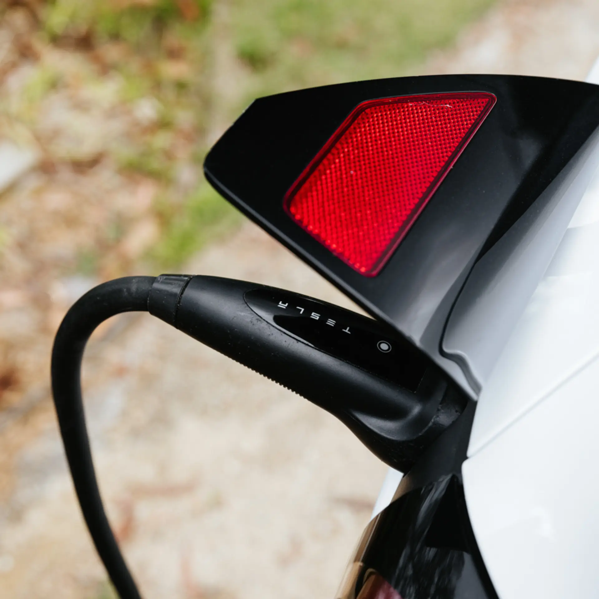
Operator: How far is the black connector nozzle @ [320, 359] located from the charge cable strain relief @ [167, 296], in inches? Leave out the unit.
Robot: 4.2
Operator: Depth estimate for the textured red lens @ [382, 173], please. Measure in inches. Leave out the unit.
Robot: 19.4
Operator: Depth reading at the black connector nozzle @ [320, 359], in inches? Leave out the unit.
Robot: 21.4
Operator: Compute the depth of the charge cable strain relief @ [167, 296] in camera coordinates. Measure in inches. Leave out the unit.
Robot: 22.6
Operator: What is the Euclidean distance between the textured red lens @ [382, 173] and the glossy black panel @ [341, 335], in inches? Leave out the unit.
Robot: 4.2
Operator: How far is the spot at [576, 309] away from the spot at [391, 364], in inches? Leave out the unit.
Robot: 4.3
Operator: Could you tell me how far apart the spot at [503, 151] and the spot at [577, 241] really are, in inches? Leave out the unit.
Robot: 3.0
